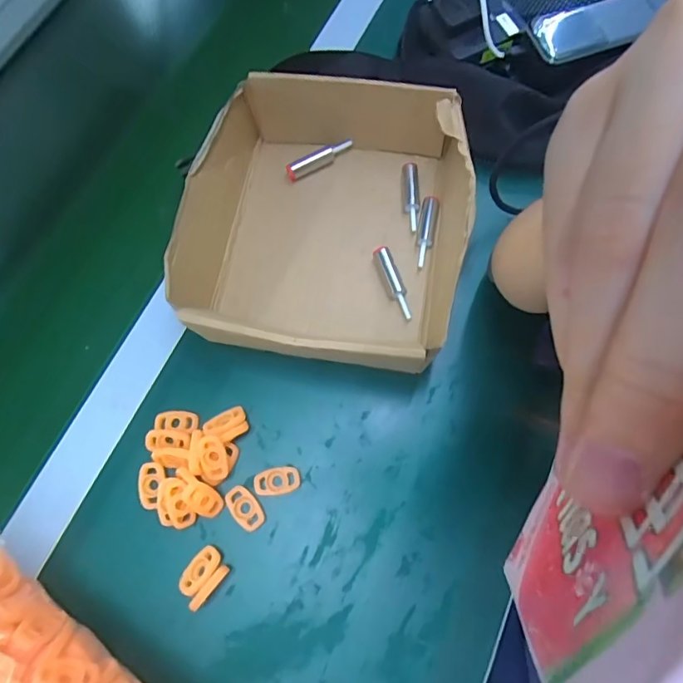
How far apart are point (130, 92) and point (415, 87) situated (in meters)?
1.40

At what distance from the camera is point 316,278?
0.40 meters

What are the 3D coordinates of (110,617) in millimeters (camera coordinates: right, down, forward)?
(-152, 182, 312)

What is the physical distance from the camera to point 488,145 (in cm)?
40.8

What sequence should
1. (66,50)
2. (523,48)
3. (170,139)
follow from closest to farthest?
(523,48) → (66,50) → (170,139)

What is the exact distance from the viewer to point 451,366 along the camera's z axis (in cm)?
36.8

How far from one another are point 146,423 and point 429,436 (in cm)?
21.5

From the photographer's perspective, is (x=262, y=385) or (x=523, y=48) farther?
(x=523, y=48)

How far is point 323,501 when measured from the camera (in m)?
0.34

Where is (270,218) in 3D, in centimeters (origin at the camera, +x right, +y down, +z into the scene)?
(-6.3, -11.0, 42.1)

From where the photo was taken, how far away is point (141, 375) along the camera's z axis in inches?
14.68

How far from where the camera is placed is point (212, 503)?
331 millimetres

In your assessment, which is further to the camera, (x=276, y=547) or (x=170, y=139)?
(x=170, y=139)

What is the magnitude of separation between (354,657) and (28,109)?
1656 millimetres

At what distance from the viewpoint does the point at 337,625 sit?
0.31m

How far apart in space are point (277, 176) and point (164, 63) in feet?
4.15

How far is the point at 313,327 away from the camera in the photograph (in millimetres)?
380

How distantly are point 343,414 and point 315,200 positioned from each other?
0.19 m

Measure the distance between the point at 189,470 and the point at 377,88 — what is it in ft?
1.05

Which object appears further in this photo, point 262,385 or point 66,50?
point 66,50

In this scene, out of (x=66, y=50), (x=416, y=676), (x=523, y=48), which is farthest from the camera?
(x=66, y=50)

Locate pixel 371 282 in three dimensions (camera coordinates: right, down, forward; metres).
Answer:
(0.026, -0.049, 0.398)

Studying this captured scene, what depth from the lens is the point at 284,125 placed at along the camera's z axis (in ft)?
1.36
